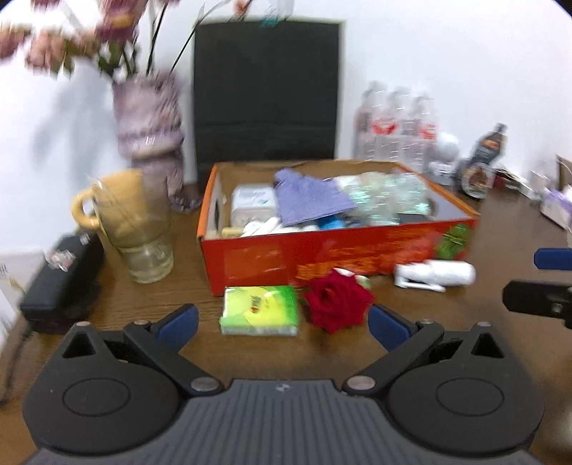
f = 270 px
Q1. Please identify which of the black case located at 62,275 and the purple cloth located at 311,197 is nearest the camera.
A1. The black case.

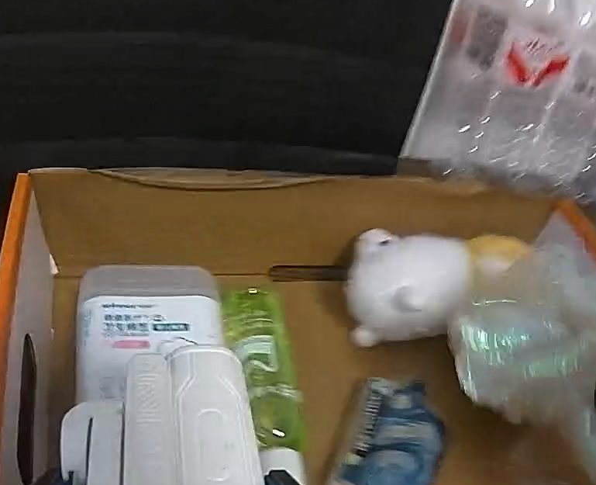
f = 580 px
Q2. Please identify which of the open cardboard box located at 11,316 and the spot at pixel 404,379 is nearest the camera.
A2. The open cardboard box located at 11,316.

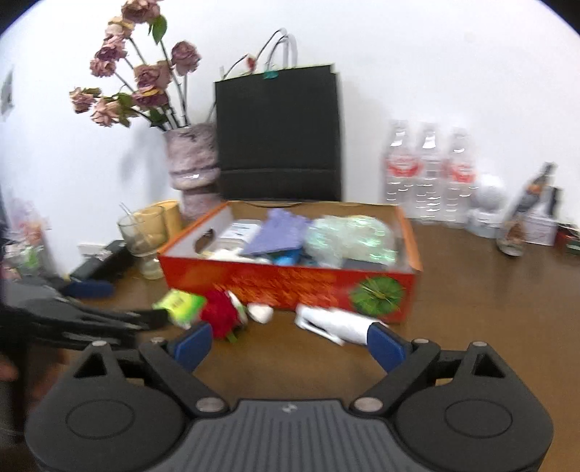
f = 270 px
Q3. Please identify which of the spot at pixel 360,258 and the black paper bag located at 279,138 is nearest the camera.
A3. The spot at pixel 360,258.

